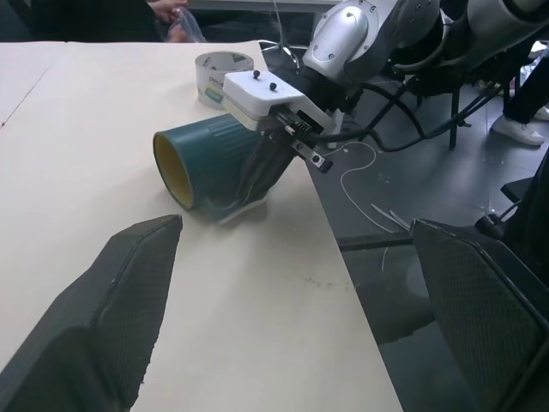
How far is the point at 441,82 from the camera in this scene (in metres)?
0.366

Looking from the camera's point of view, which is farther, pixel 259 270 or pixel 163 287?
pixel 259 270

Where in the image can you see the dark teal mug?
[211, 167]

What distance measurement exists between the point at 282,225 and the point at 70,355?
0.986ft

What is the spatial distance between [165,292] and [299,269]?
0.236 meters

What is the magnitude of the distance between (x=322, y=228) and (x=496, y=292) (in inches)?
11.33

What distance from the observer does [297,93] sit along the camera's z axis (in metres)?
0.260

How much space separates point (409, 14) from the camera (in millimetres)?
272

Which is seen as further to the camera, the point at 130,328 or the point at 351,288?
the point at 351,288

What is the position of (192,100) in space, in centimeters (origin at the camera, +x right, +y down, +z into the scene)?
(-13.3, -17.4, 55.3)

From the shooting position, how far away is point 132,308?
68 mm

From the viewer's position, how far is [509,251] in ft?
0.237

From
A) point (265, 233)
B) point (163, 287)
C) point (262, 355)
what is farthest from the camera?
point (265, 233)

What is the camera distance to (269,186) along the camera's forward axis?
32.7cm

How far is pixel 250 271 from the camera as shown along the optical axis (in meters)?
0.311

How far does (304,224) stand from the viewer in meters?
0.356

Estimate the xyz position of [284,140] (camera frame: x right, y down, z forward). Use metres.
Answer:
(0.009, -0.057, 0.288)

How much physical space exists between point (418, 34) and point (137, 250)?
0.323m
